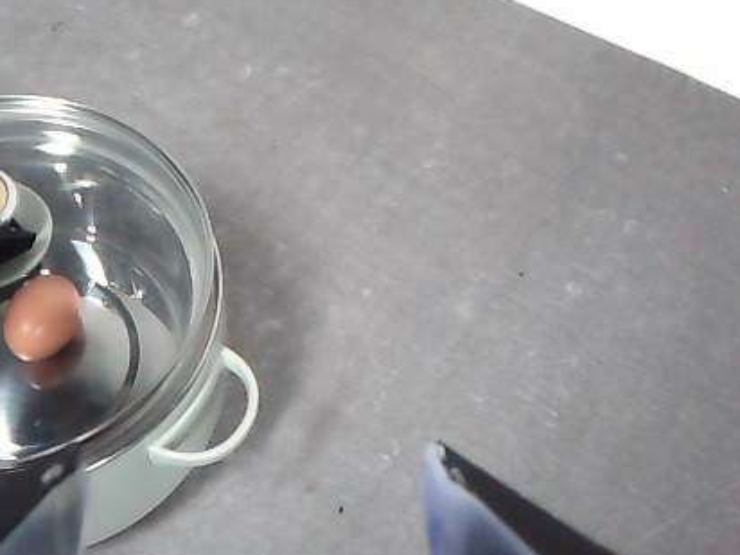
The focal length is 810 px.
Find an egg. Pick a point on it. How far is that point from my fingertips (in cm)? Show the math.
Where the fingertips would meet: at (257, 462), depth ≈ 13.4 cm
Egg: at (42, 317), depth ≈ 48.5 cm
Forward = object depth − fingertip depth = 48.5 − 13.4 = 35.1 cm
Right of the fingertips ≈ -12.9 cm
Down from the fingertips ≈ -2.0 cm
Distance = √(forward² + right² + down²) = √(35.1² + (-12.9)² + (-2.0)²) = 37.4 cm
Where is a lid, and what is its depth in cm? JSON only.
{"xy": [119, 220], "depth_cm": 50.7}
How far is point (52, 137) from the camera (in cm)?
48.0
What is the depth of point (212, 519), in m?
0.516
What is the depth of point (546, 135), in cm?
69.3
